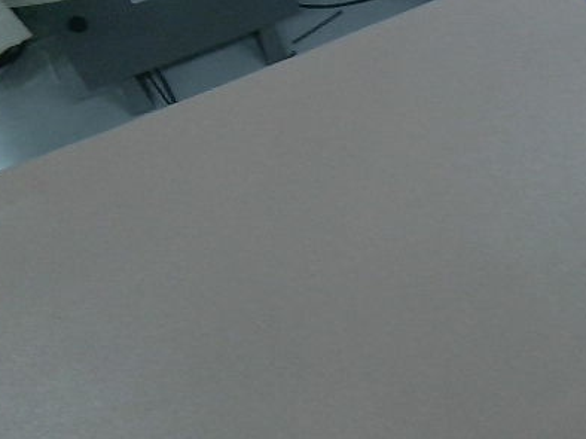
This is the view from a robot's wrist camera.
Depth-wise, point 530,122 or point 561,332: which comes first? Answer: point 561,332
How far is point 91,171 to point 577,405? Answer: 265 millimeters
Point 414,171 is how far from the camera? Answer: 333 millimeters
Depth check: which is nearer the camera, point 577,405 or point 91,171? Answer: point 577,405
Please tell me the depth of point 293,414 as seen from the camera. Answer: 286 millimeters
Depth to point 197,404, please. Answer: 299 millimeters
Quick check: how far is point 197,404 from point 530,122? Answer: 205 millimeters
